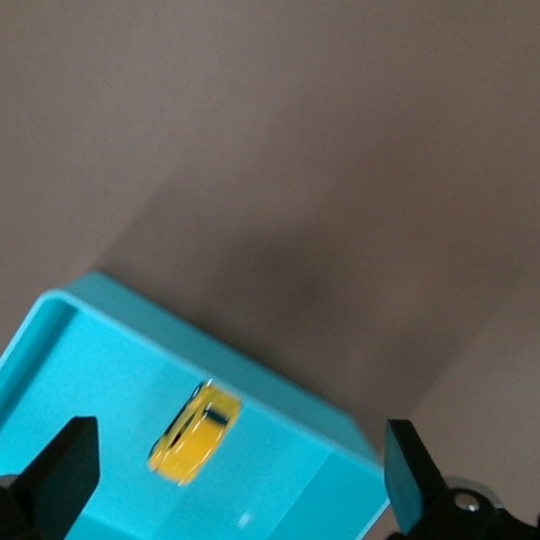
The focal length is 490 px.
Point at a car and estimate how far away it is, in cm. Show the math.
Pixel: (194, 432)
Edge pixels: (175, 418), (216, 449)
Apparent size = sqrt((216 - 175)^2 + (449 - 418)^2) = 51 px
Real size: about 4.8 cm
Depth = focal length * real size / apparent size = 490 * 4.8 / 51 = 46.1 cm
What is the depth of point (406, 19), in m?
0.415
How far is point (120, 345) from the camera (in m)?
0.441
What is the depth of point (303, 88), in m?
0.416
